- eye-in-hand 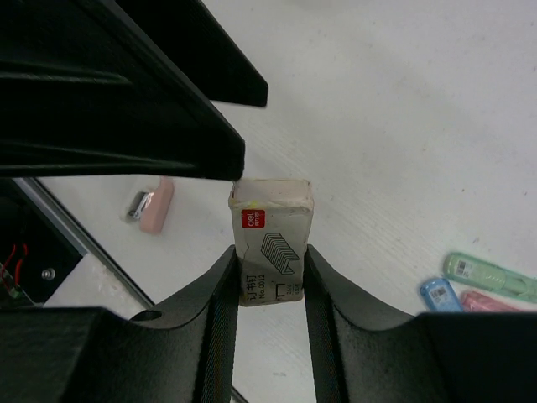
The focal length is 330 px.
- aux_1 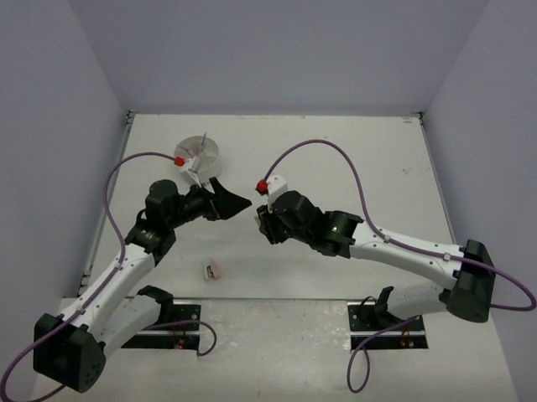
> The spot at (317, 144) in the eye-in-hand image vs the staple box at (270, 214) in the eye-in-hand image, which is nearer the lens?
the staple box at (270, 214) in the eye-in-hand image
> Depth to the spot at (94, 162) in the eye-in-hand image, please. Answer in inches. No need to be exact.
3 inches
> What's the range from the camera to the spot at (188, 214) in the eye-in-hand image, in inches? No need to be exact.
14 inches
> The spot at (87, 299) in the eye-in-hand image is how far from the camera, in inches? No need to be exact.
14 inches
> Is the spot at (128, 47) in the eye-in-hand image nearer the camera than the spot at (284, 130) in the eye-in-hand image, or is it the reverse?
the spot at (128, 47) in the eye-in-hand image
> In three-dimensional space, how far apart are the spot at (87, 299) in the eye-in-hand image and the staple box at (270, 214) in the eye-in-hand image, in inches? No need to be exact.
13 inches
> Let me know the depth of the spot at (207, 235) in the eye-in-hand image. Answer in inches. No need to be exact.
14 inches
